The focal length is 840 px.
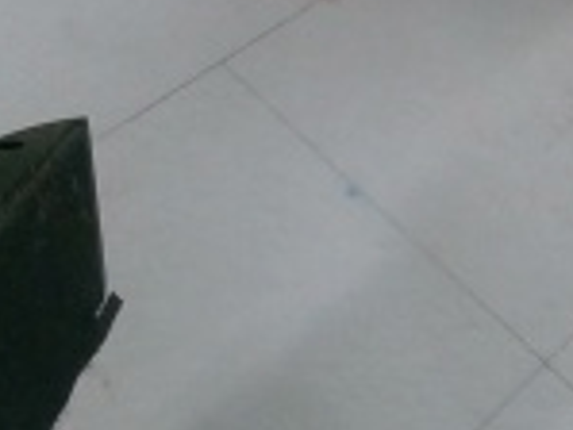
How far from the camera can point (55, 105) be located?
17.7cm

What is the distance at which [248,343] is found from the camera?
0.495 ft

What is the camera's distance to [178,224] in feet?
0.537

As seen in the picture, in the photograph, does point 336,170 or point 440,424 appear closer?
point 440,424

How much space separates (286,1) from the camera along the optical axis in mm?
195

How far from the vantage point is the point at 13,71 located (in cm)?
18.2

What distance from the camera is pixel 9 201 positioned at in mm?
89

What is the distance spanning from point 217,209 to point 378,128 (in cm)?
3.9

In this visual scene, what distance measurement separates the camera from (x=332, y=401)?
145mm

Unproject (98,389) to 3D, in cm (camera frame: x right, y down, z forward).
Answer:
(-3.2, 3.0, 14.6)

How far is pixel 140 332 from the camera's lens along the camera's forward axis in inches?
5.97

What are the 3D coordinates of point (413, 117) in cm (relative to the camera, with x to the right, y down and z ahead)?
(2.7, -2.1, 17.9)

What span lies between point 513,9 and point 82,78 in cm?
10.0

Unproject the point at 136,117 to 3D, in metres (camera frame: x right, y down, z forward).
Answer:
(-0.031, -0.020, 0.177)

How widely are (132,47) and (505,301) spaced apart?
9.7 centimetres

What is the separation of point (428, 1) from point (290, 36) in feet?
0.114

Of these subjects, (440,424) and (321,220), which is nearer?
(440,424)

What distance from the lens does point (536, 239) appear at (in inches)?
6.45

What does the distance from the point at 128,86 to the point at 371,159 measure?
0.054 m

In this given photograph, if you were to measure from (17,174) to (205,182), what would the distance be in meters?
0.076

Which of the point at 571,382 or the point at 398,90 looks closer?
the point at 571,382
